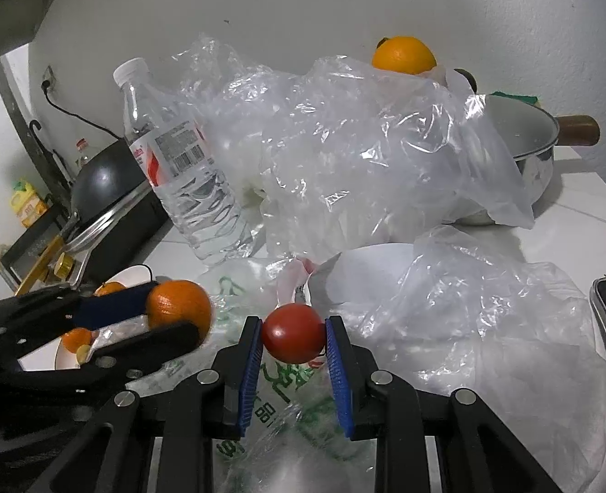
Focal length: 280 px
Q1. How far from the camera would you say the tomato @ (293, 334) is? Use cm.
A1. 11.1 cm

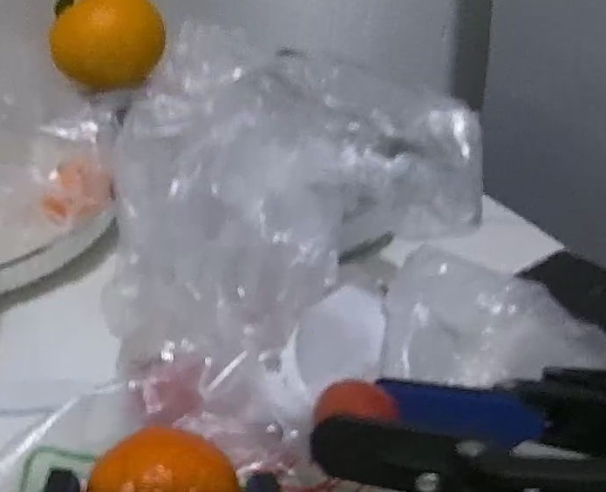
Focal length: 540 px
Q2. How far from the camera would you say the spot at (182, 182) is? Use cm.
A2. 17.7 cm

